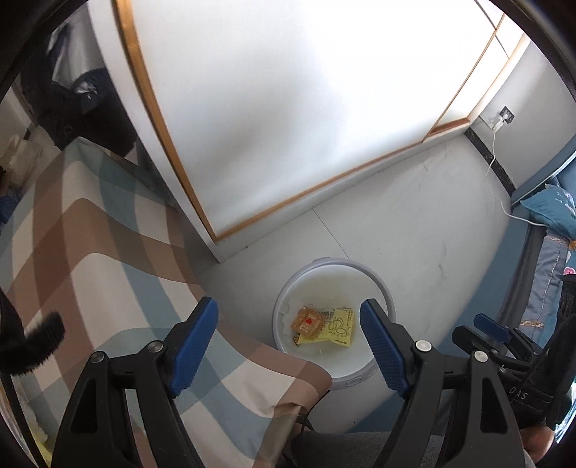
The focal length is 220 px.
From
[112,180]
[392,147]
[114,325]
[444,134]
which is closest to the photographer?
[114,325]

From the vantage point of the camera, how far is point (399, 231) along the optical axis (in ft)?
2.024

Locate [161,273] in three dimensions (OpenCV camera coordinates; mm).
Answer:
(-138, 31, 215)

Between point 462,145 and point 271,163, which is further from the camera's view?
point 462,145

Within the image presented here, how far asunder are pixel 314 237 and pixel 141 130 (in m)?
0.490

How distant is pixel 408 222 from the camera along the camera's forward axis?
24.87 inches

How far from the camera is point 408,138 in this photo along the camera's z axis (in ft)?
1.787

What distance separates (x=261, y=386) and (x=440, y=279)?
0.641 meters

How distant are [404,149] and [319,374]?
69.9 cm

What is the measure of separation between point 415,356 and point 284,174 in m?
0.362

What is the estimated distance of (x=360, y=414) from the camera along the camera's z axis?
0.423 m

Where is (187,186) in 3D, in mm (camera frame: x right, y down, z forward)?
(-128, -75, 257)

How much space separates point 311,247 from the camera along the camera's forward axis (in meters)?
0.576

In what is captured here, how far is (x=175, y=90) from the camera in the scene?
5.42 inches

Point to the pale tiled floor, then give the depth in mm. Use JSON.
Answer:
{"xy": [414, 223], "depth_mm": 633}

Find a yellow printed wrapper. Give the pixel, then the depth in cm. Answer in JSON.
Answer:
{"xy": [338, 326], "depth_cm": 43.3}

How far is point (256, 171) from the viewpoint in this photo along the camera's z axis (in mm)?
325

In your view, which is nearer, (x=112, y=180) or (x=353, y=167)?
(x=112, y=180)

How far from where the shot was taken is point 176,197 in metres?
0.259
